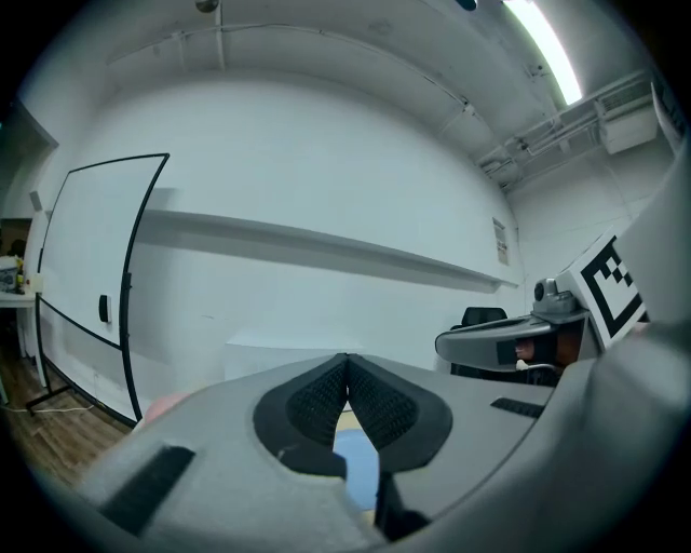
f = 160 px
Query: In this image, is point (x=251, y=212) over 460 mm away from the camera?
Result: yes
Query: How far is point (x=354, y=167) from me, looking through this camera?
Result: 900 mm
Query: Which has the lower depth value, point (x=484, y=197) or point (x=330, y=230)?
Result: point (x=330, y=230)
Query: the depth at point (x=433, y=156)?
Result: 1247 mm
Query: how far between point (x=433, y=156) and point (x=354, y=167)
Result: 982 mm
